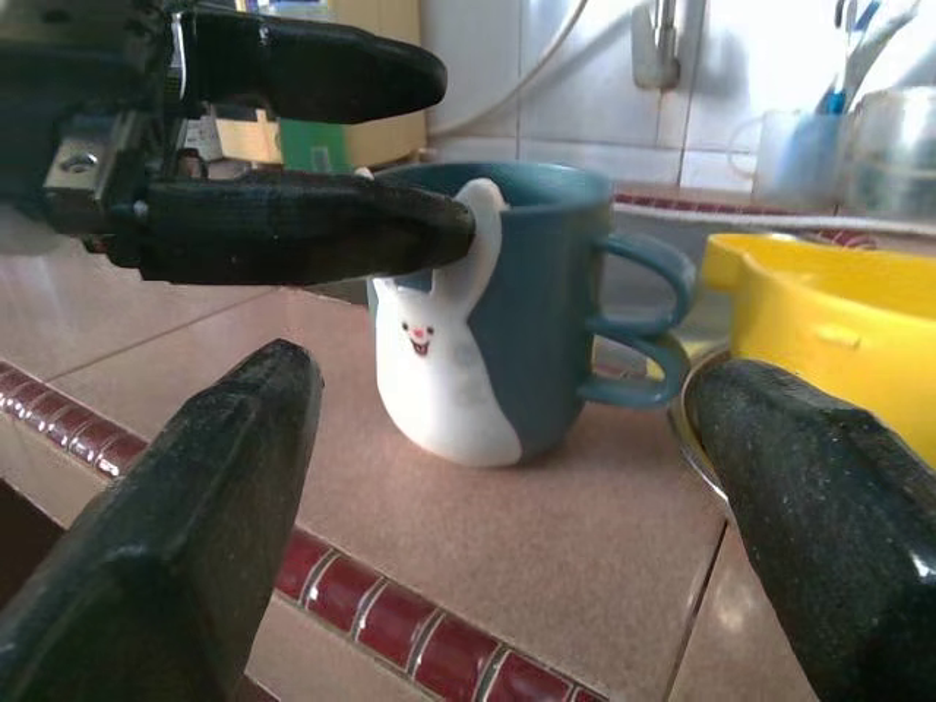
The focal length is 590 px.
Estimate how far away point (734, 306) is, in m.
0.190
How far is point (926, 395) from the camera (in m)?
0.134
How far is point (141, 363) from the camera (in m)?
0.292
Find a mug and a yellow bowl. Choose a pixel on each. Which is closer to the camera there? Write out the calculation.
Mug: pixel (486, 337), depth ≈ 17.0 cm
Yellow bowl: pixel (843, 318), depth ≈ 14.4 cm
Depths: 14.4 < 17.0
Closer: yellow bowl
